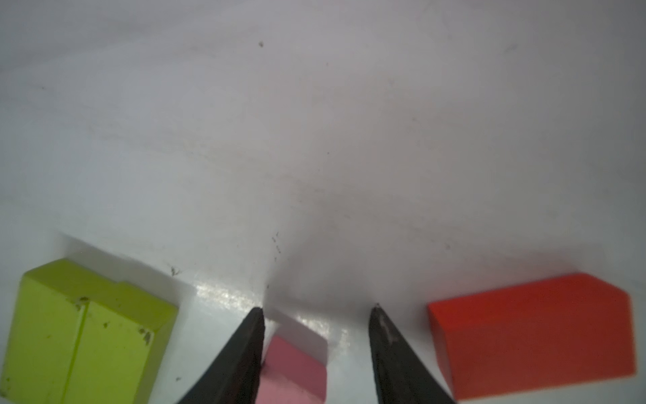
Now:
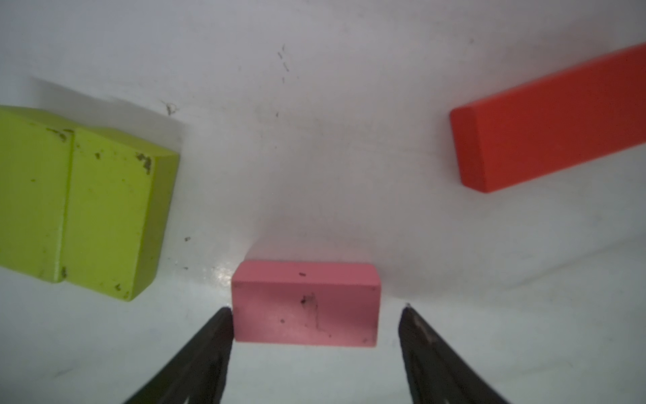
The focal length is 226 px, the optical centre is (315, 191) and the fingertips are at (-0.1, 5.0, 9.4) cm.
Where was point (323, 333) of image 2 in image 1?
out of view
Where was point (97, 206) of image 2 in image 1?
[99, 365]
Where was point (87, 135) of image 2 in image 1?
[99, 308]
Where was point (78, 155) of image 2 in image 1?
[89, 323]
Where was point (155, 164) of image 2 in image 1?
[154, 336]
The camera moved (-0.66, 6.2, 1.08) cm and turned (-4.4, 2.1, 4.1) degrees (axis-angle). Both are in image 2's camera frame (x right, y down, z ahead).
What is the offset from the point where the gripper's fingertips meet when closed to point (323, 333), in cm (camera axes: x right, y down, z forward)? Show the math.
Match in image 1: out of view, so can't triangulate
Depth ≈ 9.0 cm
Right of the camera ≈ 0.3 cm
Down from the camera ≈ 5.3 cm
From the fingertips = (right, down, depth) − fingertips = (0.3, 5.3, 9.0) − (-0.1, 5.0, 9.4) = (0.4, 0.3, -0.4) cm
If I closed now, would that point be between the fingertips? yes
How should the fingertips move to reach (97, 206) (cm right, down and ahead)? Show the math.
Match in image 1: (99, 365)
Lens distortion: small
Without the rotation = (99, 365) rotated by (4.4, -2.1, -4.1) degrees = (108, 359)
Parallax in y = 359 − 206 = 153 px
Pixels from centre = 359 − 191 = 168 px
Depth = (focal length × move down − pixels from centre × move ahead) / parallax = (226 × 6.2 − 168 × 1.08) / 153 = (1401.2 − 181.44) / 153 = 1219.76 / 153 = 8.0 cm
Right of the camera = (x − centre x) × depth / focal length = (97 − 315) × 8.0 / 226 = -7.7 cm
Down from the camera = (y − centre y) × depth / focal length = (206 − 191) × 8.0 / 226 = 0.5 cm
From the fingertips = (right, down, depth) − fingertips = (-7.7, 0.5, 8.0) − (-0.1, 5.0, 9.4) = (-7.6, -4.5, -1.4) cm
If I closed now, would that point be between the fingertips? no
